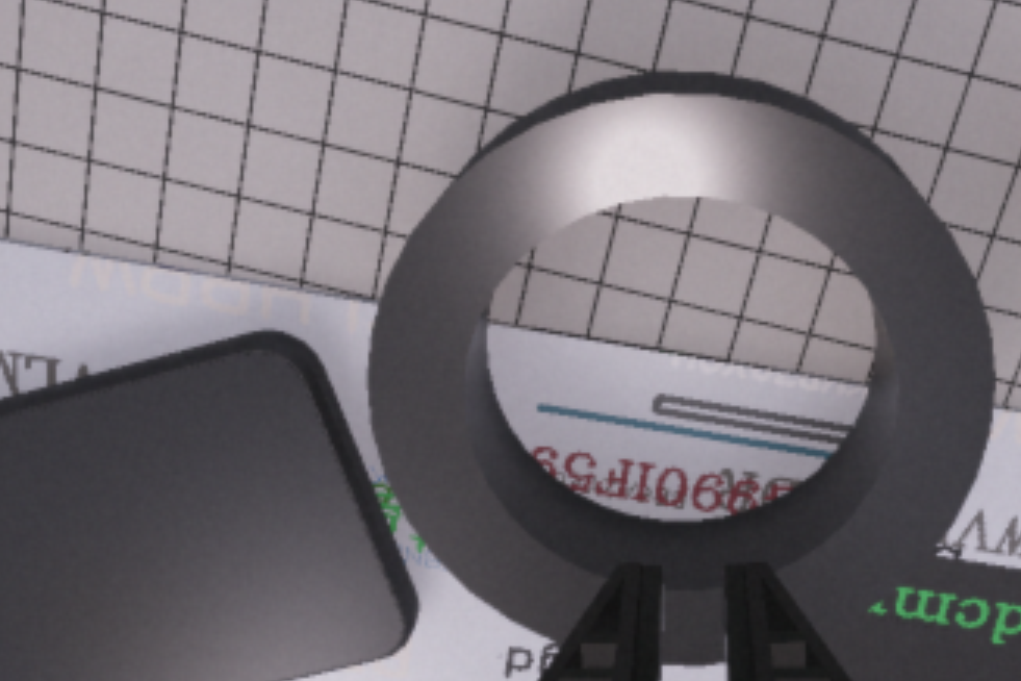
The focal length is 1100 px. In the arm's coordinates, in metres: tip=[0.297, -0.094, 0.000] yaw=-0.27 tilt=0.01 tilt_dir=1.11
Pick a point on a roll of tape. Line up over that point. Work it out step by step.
Roll of tape: pixel (566, 532)
Where the gripper would land: (689, 303)
Gap right in the picture ≈ -0.024 m
Gap up in the picture ≈ -0.040 m
Picture right, in the arm's axes = (cos(yaw), sin(yaw)) = (cos(-0.27), sin(-0.27)) = (0.964, -0.267)
Picture up, in the arm's axes = (-sin(yaw), cos(yaw)) = (0.267, 0.964)
Move = gap right * picture right + gap up * picture up = -0.024 * (0.964, -0.267) + (-0.040) * (0.267, 0.964) = (-0.034, -0.032) m
Goal = tip + move = (0.297, -0.094) + (-0.034, -0.032) = (0.263, -0.126) m
Distance to move = sqrt((-0.034)^2 + (-0.032)^2) = 0.047 m
Already lined up (within 0.02 m)? 0.047 >= 0.02, so no
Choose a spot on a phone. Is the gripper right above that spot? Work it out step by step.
Phone: pixel (35, 566)
Where the gripper would land: (689, 303)
Gap right in the picture ≈ -0.132 m
Gap up in the picture ≈ -0.051 m
Picture right, in the arm's axes = (cos(yaw), sin(yaw)) = (cos(-0.27), sin(-0.27)) = (0.964, -0.267)
Picture up, in the arm's axes = (-sin(yaw), cos(yaw)) = (0.267, 0.964)
Move = gap right * picture right + gap up * picture up = -0.132 * (0.964, -0.267) + (-0.051) * (0.267, 0.964) = (-0.141, -0.014) m
Goal = tip + move = (0.297, -0.094) + (-0.141, -0.014) = (0.156, -0.108) m
Distance to move = sqrt((-0.141)^2 + (-0.014)^2) = 0.142 m
Lined up (within 0.02 m)? 0.142 >= 0.02, so no
